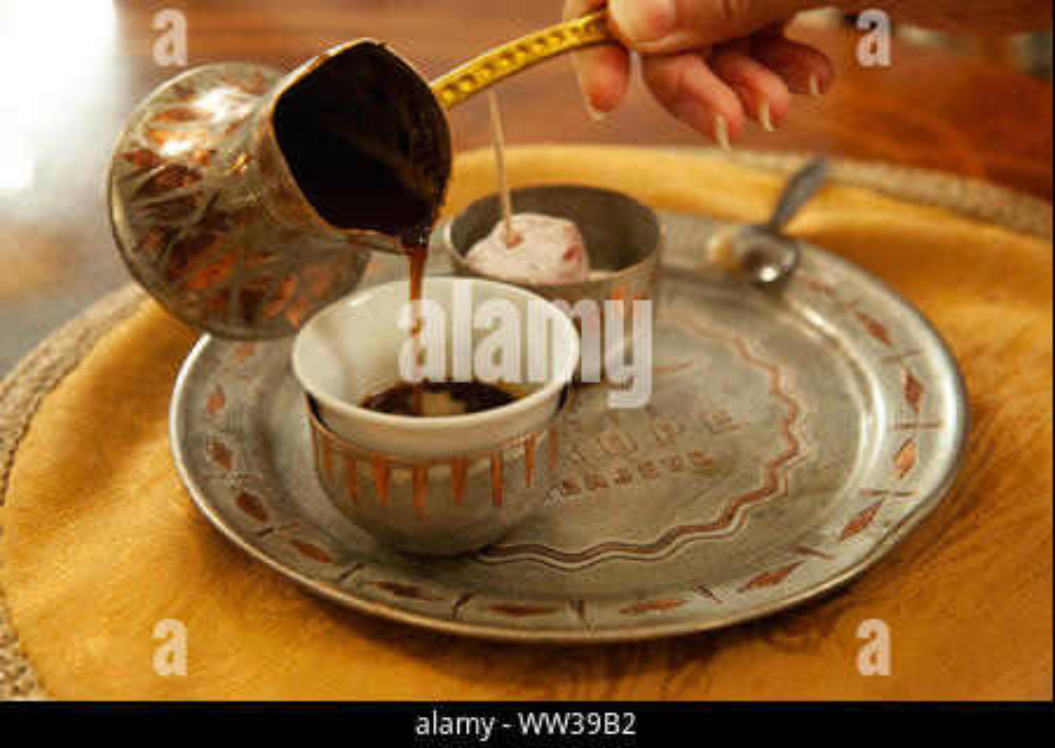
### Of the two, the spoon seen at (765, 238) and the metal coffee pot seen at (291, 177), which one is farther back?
spoon

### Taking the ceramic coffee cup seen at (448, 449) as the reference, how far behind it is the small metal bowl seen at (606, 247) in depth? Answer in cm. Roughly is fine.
13

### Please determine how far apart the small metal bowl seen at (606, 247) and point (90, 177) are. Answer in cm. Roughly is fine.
20

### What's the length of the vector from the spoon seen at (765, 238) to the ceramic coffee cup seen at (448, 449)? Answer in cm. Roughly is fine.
19

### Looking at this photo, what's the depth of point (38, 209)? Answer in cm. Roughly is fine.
58

